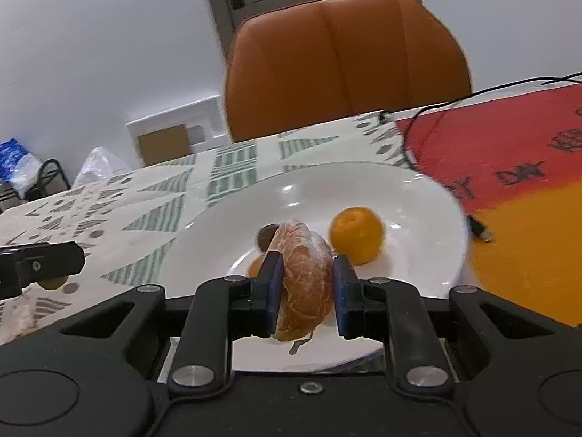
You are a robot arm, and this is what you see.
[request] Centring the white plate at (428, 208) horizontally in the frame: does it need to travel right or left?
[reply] left
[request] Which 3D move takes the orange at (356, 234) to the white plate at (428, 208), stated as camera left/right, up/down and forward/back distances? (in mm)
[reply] right by 51, up by 15 and forward by 10
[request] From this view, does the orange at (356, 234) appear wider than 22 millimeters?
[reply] Yes
